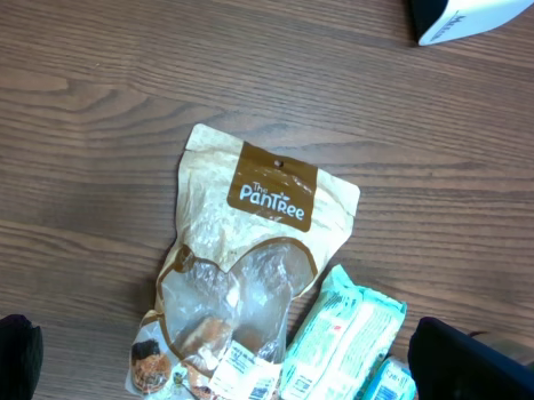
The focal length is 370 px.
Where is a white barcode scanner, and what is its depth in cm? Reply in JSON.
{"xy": [447, 18], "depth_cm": 28.6}
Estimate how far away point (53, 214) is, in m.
0.304
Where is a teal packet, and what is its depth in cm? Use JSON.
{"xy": [345, 335], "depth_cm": 30.2}
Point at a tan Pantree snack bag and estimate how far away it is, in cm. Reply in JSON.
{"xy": [267, 209], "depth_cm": 28.5}
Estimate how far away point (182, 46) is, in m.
0.312
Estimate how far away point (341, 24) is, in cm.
32.4
